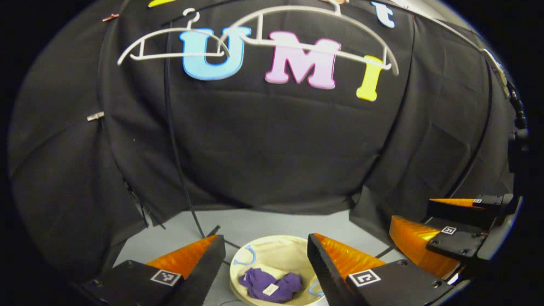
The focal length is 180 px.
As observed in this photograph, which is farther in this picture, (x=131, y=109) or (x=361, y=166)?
(x=361, y=166)

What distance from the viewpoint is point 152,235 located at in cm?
86.9

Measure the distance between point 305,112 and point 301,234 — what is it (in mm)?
892

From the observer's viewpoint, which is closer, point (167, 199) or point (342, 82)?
point (342, 82)

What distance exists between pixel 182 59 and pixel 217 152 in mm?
582

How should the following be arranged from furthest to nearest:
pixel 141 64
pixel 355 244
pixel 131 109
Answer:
1. pixel 355 244
2. pixel 131 109
3. pixel 141 64

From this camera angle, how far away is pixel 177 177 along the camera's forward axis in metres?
1.00

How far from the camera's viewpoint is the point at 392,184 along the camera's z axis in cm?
107.5

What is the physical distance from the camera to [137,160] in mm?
837

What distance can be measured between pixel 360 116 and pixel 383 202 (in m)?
0.84

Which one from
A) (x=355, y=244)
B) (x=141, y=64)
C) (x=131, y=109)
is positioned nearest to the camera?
(x=141, y=64)

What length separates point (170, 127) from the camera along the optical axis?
0.59 metres

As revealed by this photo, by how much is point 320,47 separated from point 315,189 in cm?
100.1

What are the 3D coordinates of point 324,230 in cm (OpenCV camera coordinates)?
(38.6, 64.1, 111.9)

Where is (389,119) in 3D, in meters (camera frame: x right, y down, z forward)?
(0.764, -0.248, 0.936)

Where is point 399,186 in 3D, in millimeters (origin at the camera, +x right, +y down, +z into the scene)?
(952, 275, 1025)

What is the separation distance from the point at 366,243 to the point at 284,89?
1.31 metres

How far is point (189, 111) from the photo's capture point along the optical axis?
77.3 cm

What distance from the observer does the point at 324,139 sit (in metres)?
0.95

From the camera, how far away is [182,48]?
597 mm

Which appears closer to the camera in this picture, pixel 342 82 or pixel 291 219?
pixel 342 82

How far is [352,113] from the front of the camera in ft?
2.91

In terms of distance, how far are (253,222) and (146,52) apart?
53.20 inches
